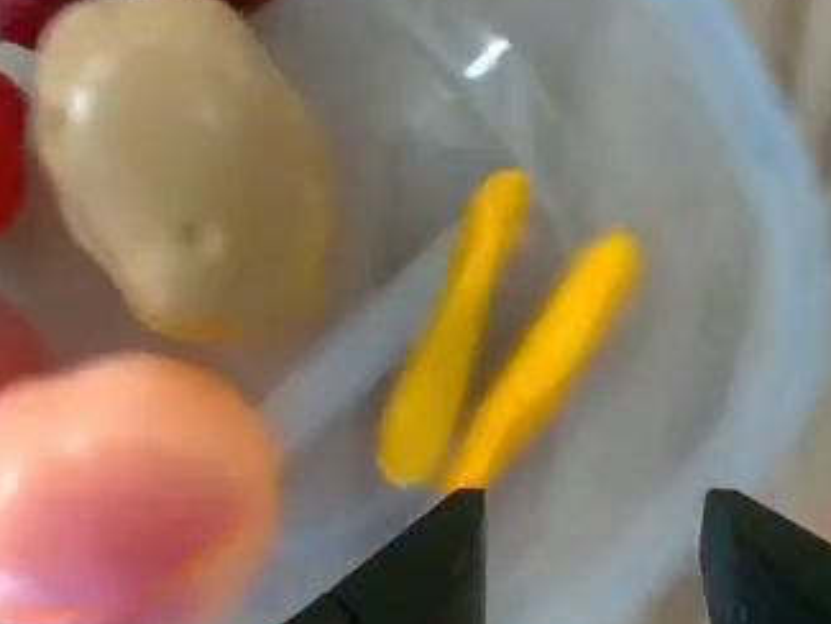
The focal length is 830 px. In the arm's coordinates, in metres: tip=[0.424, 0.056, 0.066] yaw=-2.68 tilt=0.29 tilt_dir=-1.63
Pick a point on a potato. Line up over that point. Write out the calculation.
Potato: at (180, 136)
Spot straight below the gripper: (535, 445)
Gap right in the picture ≈ -0.060 m
Gap up in the picture ≈ 0.056 m
Picture right, in the arm's axes = (cos(yaw), sin(yaw)) = (cos(-2.68), sin(-2.68)) = (-0.895, -0.445)
Picture up, in the arm's axes = (-sin(yaw), cos(yaw)) = (0.445, -0.895)
Move = gap right × picture right + gap up × picture up = -0.060 × (-0.895, -0.445) + 0.056 × (0.445, -0.895) = (0.079, -0.023) m
New position = tip + move = (0.424, 0.056) + (0.079, -0.023) = (0.503, 0.033) m
Distance to move = √(0.079² + (-0.023)²) = 0.082 m
Lined up to begin with (within 0.02 m)? 0.082 ≥ 0.02, so no
